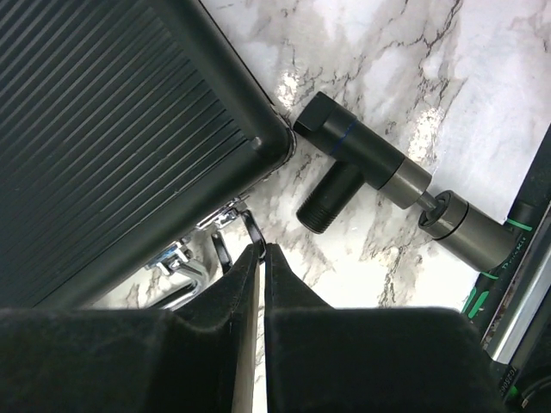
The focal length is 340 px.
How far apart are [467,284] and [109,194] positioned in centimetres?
20.5

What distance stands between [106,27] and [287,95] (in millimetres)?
96

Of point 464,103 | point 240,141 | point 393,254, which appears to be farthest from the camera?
point 393,254

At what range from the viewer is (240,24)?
0.192 m

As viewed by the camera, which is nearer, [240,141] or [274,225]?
[240,141]

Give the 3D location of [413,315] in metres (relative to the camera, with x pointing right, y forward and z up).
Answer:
(0.014, 0.034, -0.011)

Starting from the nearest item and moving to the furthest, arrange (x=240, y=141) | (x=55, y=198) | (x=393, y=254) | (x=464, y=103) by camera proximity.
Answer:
(x=240, y=141) → (x=55, y=198) → (x=464, y=103) → (x=393, y=254)

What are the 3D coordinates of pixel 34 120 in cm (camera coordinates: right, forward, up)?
(-11.3, 15.5, 4.1)

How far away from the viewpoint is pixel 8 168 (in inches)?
6.37

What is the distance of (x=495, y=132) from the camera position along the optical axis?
18.4 cm

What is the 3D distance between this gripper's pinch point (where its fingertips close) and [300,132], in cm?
7.2

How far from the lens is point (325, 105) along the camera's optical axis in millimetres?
175

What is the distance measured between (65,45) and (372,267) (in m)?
0.196

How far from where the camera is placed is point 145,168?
150 millimetres

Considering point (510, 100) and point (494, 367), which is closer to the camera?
point (510, 100)

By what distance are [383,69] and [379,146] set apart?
48mm

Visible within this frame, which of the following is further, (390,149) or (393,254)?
(393,254)

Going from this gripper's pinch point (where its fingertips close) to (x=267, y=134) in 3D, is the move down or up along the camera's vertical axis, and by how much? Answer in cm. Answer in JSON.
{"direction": "up", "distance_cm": 5.0}

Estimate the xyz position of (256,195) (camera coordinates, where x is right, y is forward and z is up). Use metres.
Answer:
(-0.013, 0.210, 0.008)

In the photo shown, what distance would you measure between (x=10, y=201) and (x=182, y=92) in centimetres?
10.6

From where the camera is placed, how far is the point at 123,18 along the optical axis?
14.0 centimetres

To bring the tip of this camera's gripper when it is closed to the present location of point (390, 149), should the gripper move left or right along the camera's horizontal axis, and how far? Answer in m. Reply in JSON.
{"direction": "right", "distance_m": 0.064}

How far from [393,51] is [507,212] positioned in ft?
0.366

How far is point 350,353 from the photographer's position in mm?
32

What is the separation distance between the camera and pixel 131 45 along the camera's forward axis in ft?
0.463

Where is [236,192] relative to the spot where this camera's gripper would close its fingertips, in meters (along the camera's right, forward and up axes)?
(-0.012, 0.003, 0.027)

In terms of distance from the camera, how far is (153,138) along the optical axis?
0.484ft
